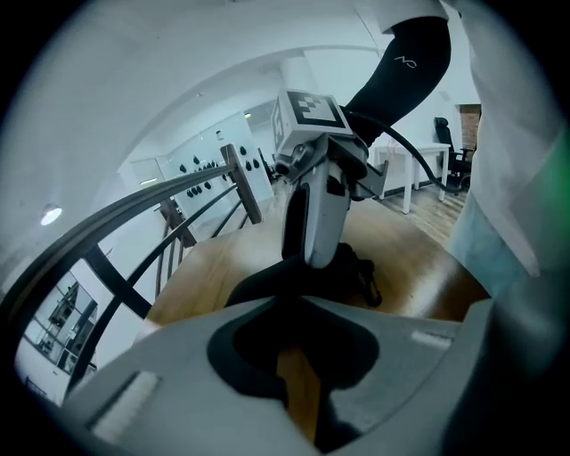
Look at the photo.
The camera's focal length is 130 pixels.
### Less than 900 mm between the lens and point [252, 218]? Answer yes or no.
no

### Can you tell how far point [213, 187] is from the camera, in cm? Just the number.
338.2

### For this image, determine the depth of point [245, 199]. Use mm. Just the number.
1582

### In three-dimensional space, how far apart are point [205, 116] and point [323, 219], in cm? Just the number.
420.9

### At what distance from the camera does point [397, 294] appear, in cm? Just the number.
12.4

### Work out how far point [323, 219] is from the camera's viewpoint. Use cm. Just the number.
10.2

